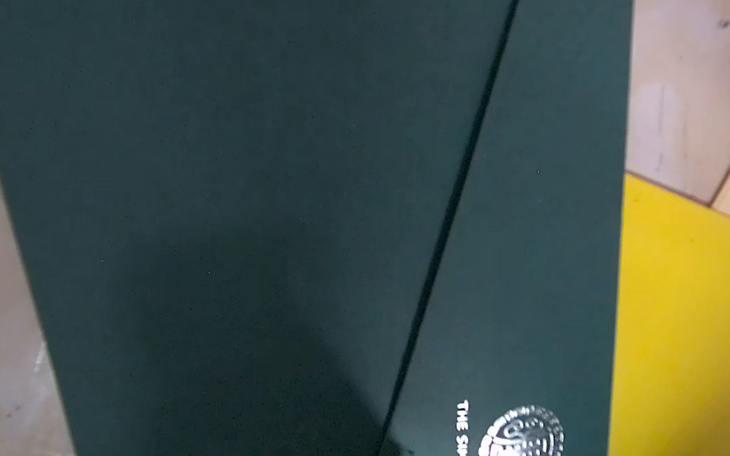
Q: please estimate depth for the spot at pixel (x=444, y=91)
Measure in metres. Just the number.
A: 0.080
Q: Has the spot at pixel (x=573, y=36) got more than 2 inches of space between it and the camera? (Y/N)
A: Y
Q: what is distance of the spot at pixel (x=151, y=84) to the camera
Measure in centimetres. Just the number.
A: 7.0
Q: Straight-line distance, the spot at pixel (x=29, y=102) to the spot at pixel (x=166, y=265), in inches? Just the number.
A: 1.1
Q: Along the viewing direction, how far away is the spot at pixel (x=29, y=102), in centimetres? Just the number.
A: 6.7
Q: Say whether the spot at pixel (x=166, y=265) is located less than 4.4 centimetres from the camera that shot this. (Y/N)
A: N
